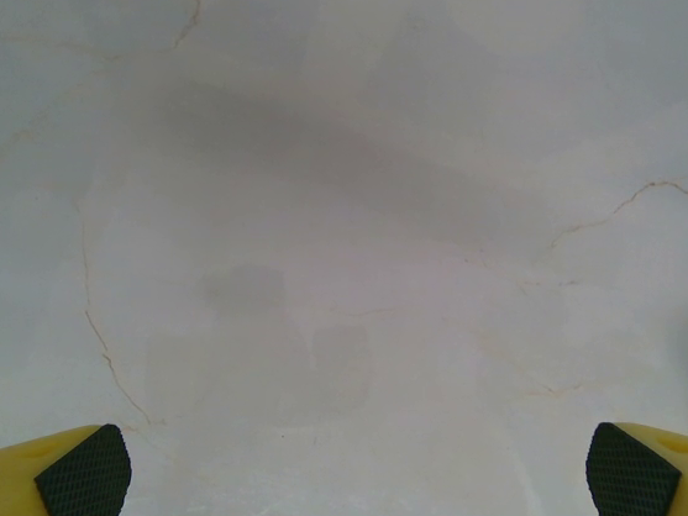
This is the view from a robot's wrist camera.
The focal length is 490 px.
<question>Of the spot at (197, 209) and the spot at (563, 206), which one is farther from the camera?</question>
<answer>spot at (563, 206)</answer>
<question>Of the spot at (465, 442) and the spot at (9, 431), which one is farther from the camera?</question>
<answer>spot at (465, 442)</answer>
<question>Of the spot at (179, 441) and the spot at (541, 298), which one is farther from the camera?</question>
<answer>spot at (541, 298)</answer>
